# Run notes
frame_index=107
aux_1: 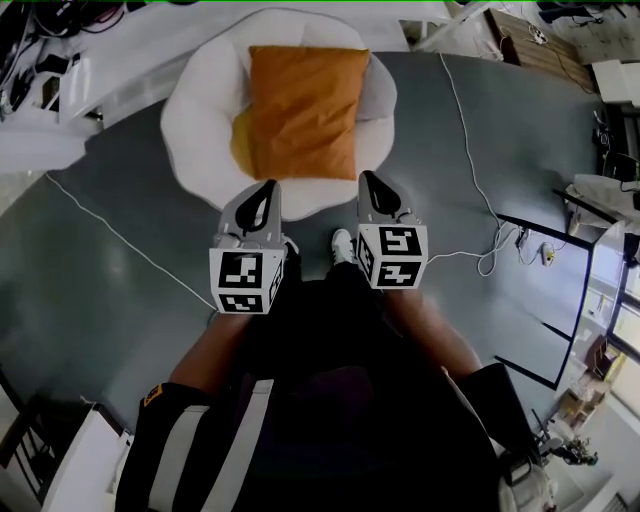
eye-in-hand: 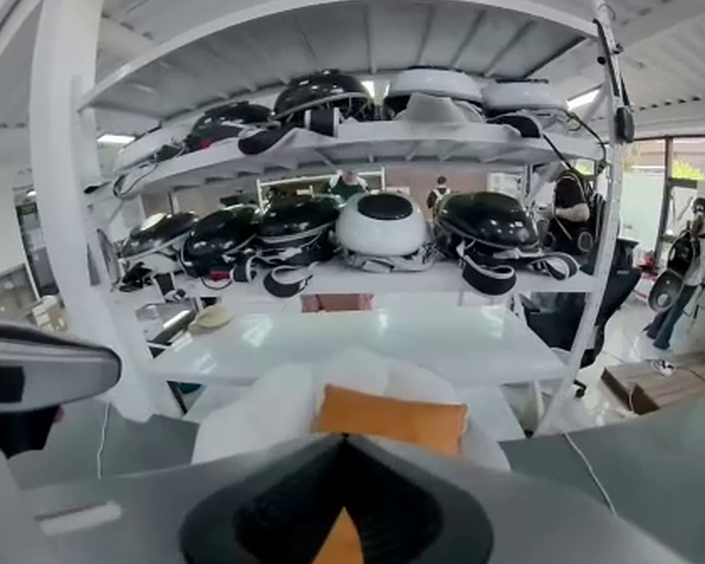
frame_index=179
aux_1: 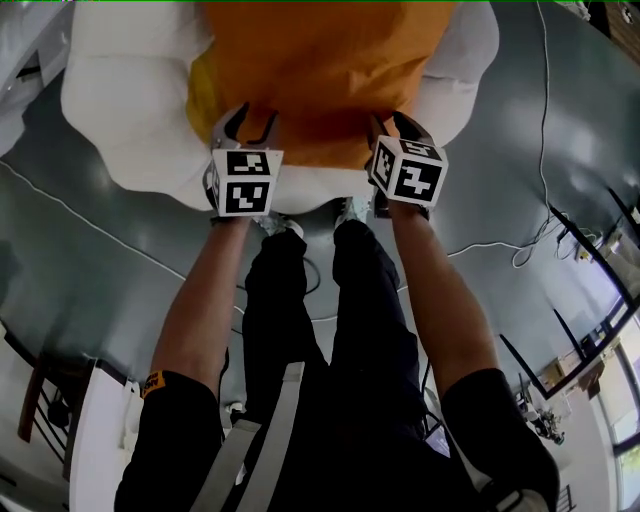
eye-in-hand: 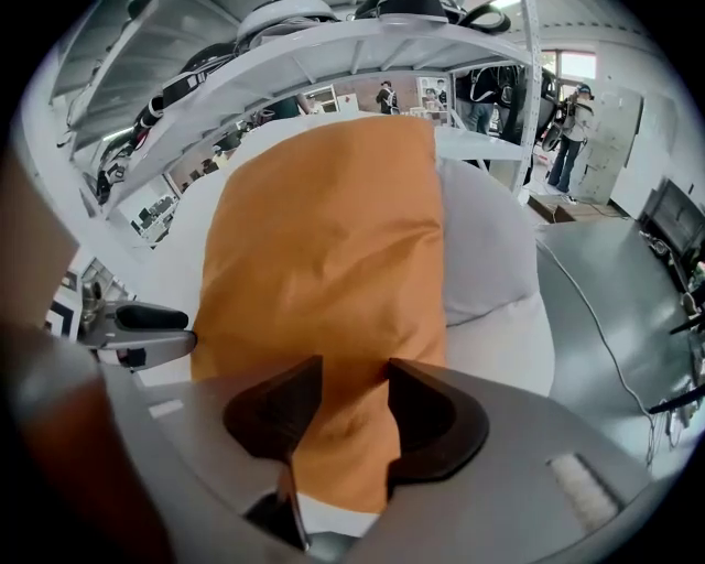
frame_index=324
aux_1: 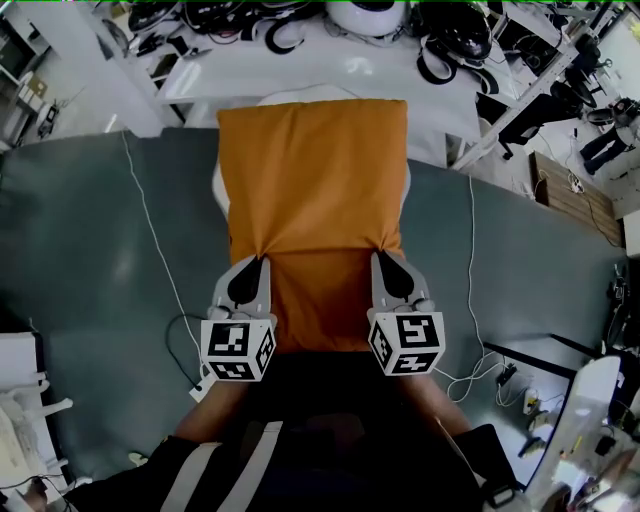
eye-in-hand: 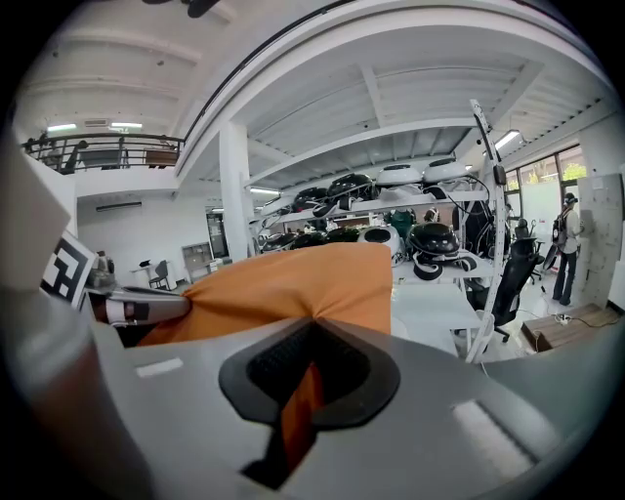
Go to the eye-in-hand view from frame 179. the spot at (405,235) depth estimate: 5.3 inches
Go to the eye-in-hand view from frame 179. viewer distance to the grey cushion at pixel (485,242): 7.0 inches
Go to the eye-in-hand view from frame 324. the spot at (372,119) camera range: 69.4 inches
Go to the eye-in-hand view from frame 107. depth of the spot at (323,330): 49.2 inches
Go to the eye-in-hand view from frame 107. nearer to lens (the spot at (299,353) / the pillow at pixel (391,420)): the pillow at pixel (391,420)
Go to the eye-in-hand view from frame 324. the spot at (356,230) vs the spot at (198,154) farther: the spot at (198,154)
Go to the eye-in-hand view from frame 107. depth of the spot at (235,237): 35.8 inches
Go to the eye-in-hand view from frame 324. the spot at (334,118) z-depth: 68.8 inches
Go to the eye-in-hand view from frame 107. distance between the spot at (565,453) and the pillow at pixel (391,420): 35.3 inches
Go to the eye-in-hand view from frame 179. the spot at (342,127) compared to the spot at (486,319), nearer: the spot at (342,127)
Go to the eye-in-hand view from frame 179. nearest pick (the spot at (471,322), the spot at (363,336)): the spot at (363,336)
